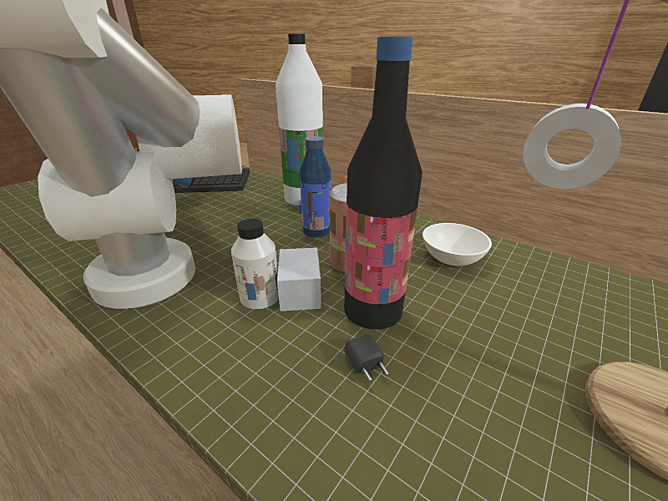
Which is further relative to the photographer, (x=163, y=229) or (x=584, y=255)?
(x=584, y=255)

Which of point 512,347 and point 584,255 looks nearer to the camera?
point 512,347

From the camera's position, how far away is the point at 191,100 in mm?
406

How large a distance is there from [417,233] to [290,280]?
299 mm

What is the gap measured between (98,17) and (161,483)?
1.046 m

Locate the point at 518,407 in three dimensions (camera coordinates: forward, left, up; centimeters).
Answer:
(32.3, -17.6, -15.0)

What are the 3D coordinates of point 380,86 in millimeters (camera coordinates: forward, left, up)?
(297, -41, 144)

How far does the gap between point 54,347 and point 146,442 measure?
0.632m

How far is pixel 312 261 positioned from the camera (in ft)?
1.469

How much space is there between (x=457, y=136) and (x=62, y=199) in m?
0.820

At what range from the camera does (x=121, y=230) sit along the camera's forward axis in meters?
0.410

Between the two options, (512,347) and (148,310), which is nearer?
(512,347)

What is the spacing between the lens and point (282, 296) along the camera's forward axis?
0.425m

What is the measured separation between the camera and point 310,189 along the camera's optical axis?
1.839 ft

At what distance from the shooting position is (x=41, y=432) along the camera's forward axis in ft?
3.321

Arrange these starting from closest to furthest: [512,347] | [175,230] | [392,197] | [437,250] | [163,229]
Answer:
[392,197] → [512,347] → [163,229] → [437,250] → [175,230]

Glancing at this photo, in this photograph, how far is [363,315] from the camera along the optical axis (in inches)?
15.89

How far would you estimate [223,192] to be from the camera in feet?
2.588

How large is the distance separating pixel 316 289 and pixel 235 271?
10.4cm

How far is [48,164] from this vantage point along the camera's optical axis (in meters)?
0.380

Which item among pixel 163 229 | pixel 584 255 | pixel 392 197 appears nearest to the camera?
pixel 392 197

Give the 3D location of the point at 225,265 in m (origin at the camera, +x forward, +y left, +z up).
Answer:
(0.528, 0.170, -0.024)

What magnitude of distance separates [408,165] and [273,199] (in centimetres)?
48.1
